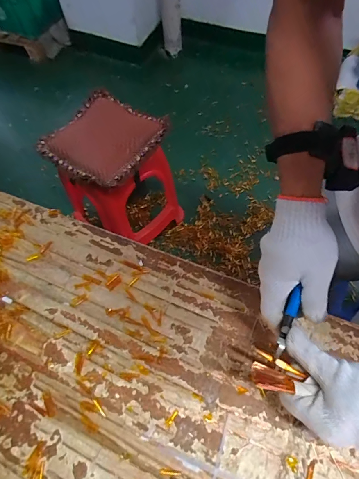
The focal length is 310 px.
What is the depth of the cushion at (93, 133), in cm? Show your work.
Edge pixels: (36, 147), (167, 122)
Physical span ≈ 43.3 cm
Span in pixels = √((167 − 36)² + (147 − 122)²) = 133 px
Depth = focal length × physical span / span in pixels = 310 × 43.3 / 133 = 100.9 cm
